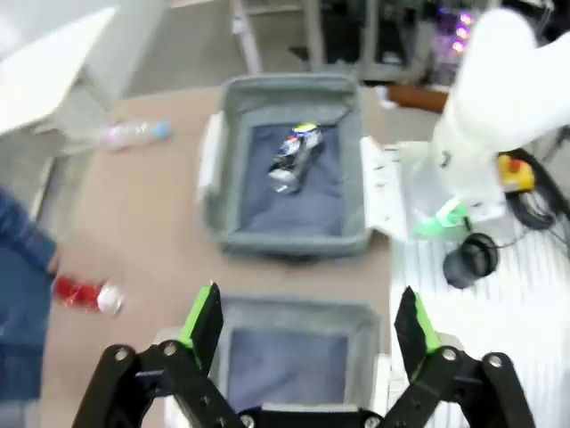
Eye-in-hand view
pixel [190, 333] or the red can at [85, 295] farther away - The red can at [85, 295]
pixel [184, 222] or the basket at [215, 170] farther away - Pixel [184, 222]
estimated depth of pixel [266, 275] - 47.2 cm
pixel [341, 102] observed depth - 52.7 cm
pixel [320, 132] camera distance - 55.0 cm
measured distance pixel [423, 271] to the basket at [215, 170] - 43.1 cm
